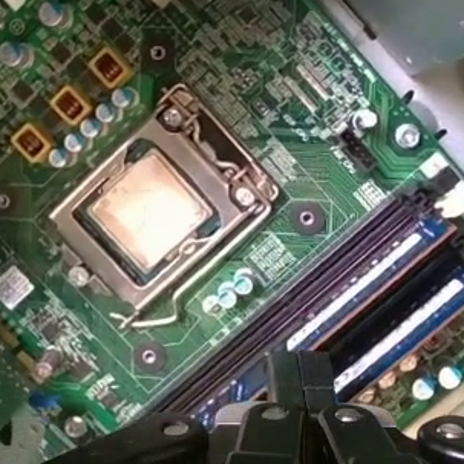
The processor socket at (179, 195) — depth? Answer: About 20.3 centimeters
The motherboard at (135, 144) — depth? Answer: About 20.2 centimeters
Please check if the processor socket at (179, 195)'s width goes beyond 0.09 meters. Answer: No
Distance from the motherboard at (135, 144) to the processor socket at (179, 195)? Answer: About 2.2 centimeters
